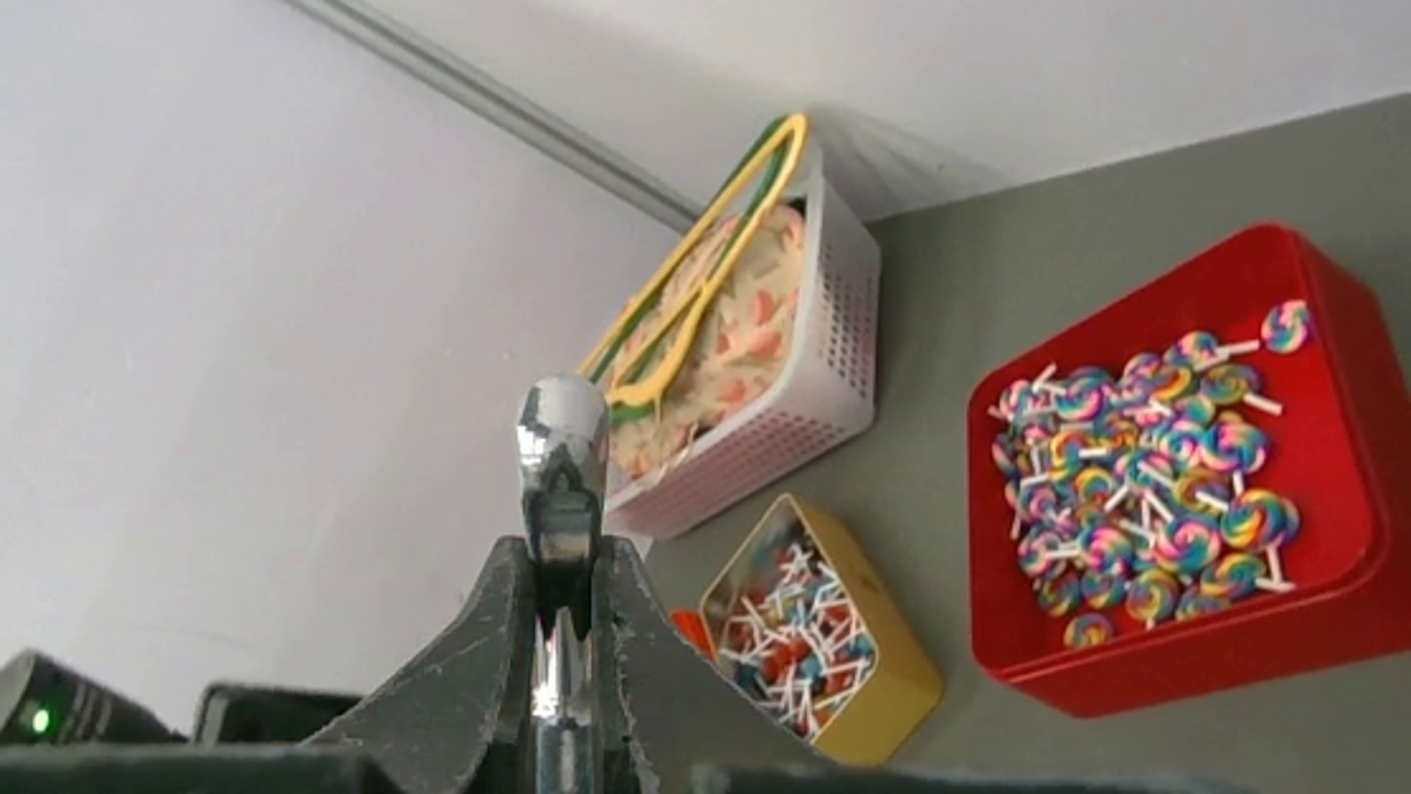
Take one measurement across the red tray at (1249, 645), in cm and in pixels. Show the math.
Real size ≈ 19.6 cm
Opposite edges: (1140, 287), (1226, 687)
Apparent size = √((1226 - 1140)² + (687 - 287)²) = 409 px
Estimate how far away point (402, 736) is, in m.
0.082
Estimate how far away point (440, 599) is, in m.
1.003
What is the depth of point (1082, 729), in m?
0.477
